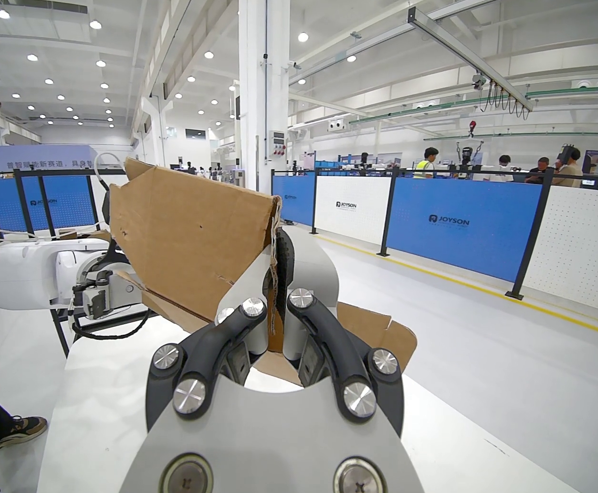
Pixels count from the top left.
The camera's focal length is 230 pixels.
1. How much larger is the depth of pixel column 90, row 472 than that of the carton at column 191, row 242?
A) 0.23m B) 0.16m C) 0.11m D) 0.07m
C
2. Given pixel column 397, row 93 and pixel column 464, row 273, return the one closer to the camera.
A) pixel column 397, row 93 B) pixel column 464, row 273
B
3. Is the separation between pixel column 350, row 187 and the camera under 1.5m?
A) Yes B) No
B
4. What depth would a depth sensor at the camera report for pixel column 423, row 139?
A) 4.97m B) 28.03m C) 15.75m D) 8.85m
A
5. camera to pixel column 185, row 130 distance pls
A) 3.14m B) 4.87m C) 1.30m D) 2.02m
B
